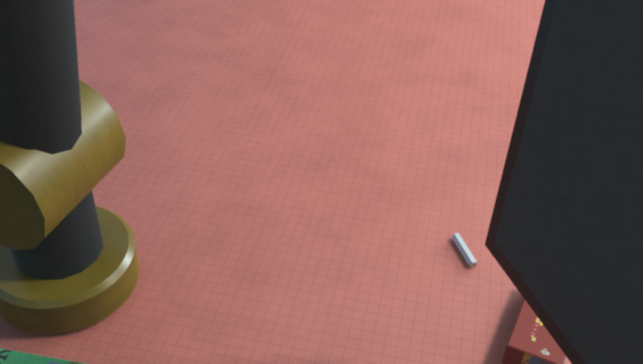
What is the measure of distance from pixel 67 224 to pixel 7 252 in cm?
7.7

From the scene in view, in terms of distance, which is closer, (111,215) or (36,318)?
(36,318)

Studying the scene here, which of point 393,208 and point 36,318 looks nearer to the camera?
point 36,318

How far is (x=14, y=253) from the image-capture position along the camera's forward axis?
0.523 meters

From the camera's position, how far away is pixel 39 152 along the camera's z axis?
1.493 feet

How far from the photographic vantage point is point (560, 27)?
0.349 m

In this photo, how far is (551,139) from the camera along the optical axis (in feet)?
1.225

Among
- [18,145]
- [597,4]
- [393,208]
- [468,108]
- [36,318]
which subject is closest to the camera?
[597,4]

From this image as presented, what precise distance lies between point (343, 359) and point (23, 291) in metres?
0.228

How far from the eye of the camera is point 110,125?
0.503m

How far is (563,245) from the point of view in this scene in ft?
1.253

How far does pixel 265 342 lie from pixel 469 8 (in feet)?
1.883

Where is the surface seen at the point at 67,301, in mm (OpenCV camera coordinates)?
(-176, 82, 516)

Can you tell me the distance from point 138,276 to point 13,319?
0.093 meters

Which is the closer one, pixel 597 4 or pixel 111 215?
pixel 597 4

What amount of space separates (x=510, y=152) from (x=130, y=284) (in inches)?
11.82

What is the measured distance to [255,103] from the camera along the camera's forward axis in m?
0.766

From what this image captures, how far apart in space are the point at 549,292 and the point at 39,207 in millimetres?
300

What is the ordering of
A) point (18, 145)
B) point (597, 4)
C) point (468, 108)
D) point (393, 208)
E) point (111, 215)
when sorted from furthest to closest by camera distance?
point (468, 108), point (393, 208), point (111, 215), point (18, 145), point (597, 4)

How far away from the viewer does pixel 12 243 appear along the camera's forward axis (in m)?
0.486

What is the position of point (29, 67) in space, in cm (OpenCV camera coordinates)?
(-16.1, -6.4, 41.4)

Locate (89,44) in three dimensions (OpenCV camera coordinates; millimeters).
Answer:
(-262, -156, 845)

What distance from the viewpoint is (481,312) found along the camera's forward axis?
564 millimetres
